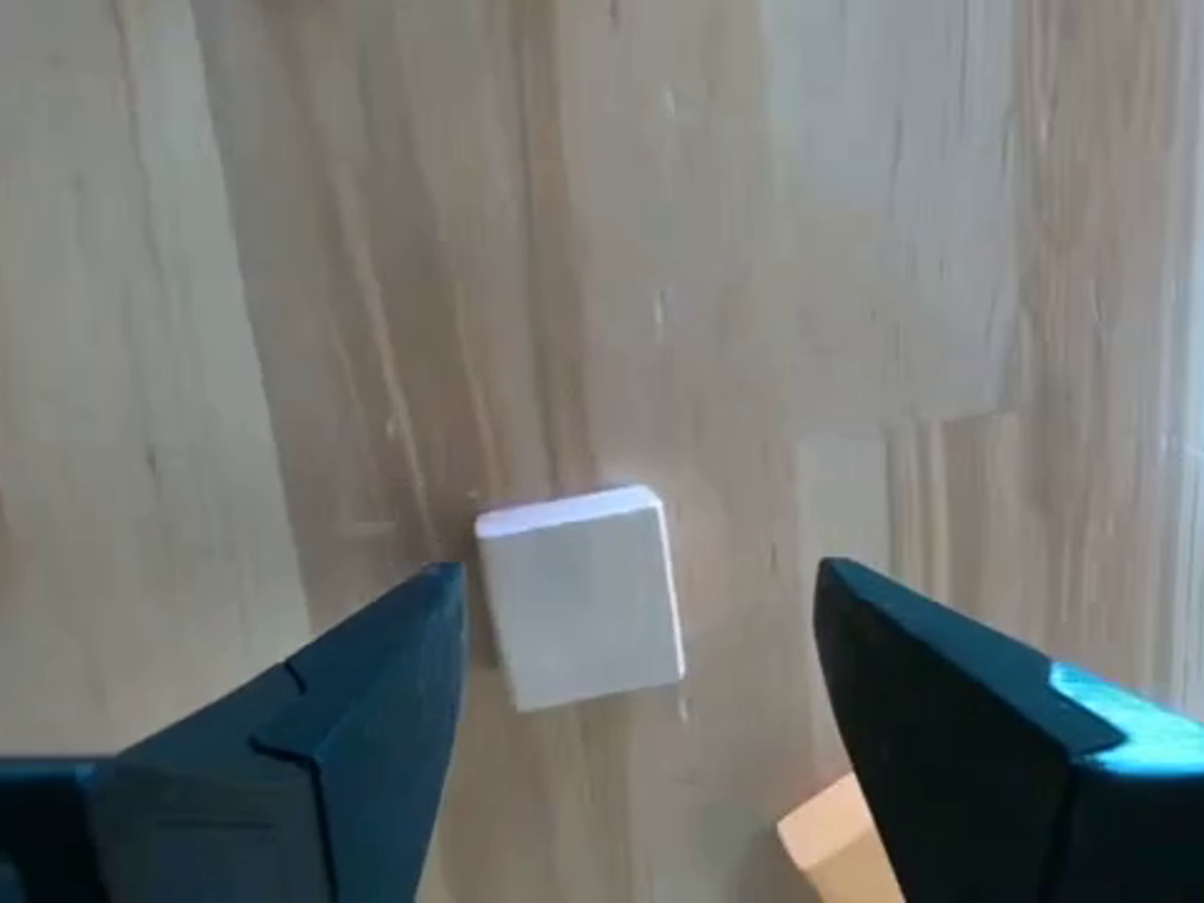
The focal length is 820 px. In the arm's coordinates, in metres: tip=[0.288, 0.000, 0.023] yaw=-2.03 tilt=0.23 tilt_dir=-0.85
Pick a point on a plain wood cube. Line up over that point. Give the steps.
Plain wood cube: pixel (570, 550)
Going straight down, the gripper lands at: (616, 533)
Gap right in the picture ≈ -0.008 m
Gap up in the picture ≈ -0.003 m
Picture right, in the arm's axes = (cos(yaw), sin(yaw)) = (cos(-2.03), sin(-2.03)) = (-0.443, -0.896)
Picture up, in the arm's axes = (-sin(yaw), cos(yaw)) = (0.896, -0.443)
Move = gap right × picture right + gap up × picture up = -0.008 × (-0.443, -0.896) + (-0.003) × (0.896, -0.443) = (0.001, 0.008) m
Target = tip + move = (0.288, 0.000) + (0.001, 0.008) = (0.289, 0.008) m
Length of the move = √(0.001² + 0.008²) = 0.008 m
Lined up to begin with (within 0.02 m)? 0.008 < 0.02, so yes
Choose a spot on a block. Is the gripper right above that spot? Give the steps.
Block: pixel (826, 831)
Going straight down, the gripper lands at: (616, 533)
Gap right in the picture ≈ 0.039 m
Gap up in the picture ≈ -0.057 m
Picture right, in the arm's axes = (cos(yaw), sin(yaw)) = (cos(-2.03), sin(-2.03)) = (-0.443, -0.896)
Picture up, in the arm's axes = (-sin(yaw), cos(yaw)) = (0.896, -0.443)
Move = gap right × picture right + gap up × picture up = 0.039 × (-0.443, -0.896) + (-0.057) × (0.896, -0.443) = (-0.068, -0.010) m
Target = tip + move = (0.288, 0.000) + (-0.068, -0.010) = (0.220, -0.010) m
Length of the move = √((-0.068)² + (-0.010)²) = 0.069 m
Lined up (within 0.02 m)? 0.069 ≥ 0.02, so no
